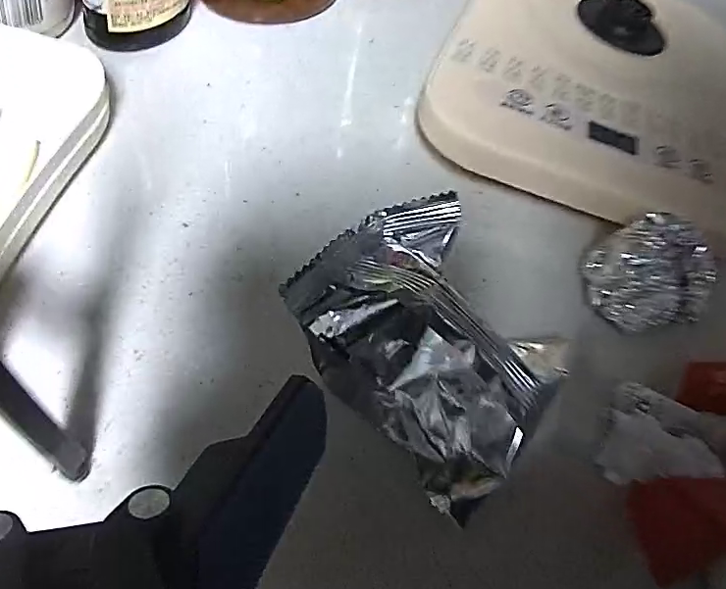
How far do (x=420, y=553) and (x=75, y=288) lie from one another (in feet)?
0.478

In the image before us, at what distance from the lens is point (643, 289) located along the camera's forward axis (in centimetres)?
20.1

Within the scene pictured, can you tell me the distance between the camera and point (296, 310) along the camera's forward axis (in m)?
0.182

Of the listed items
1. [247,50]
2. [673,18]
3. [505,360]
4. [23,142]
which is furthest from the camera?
[673,18]

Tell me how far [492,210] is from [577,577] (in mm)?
149

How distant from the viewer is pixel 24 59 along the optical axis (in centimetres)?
23.3

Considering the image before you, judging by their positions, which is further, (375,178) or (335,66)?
(335,66)

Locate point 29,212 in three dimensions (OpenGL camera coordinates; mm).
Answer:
(-128, 25, -202)

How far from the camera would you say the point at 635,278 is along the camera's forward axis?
0.202 m

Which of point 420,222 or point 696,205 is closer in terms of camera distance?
point 420,222

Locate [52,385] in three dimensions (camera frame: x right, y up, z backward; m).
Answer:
(-0.106, -0.032, -0.183)

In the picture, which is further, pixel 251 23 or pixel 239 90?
pixel 251 23

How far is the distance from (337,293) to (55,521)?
11.6 centimetres

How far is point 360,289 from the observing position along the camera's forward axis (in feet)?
0.577

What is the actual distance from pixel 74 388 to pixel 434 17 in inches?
10.74

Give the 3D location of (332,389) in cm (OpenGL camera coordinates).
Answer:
(-1.1, -3.0, -19.4)

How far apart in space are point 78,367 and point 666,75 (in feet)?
1.009

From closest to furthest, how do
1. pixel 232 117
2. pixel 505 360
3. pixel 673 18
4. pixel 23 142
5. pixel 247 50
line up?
pixel 505 360, pixel 23 142, pixel 232 117, pixel 247 50, pixel 673 18

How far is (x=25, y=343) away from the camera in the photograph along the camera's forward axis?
18.9 centimetres

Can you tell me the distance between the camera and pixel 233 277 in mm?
214

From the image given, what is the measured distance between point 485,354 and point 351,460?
0.055m

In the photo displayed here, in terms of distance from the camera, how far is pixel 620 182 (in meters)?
0.226

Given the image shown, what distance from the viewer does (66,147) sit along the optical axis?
0.695 feet
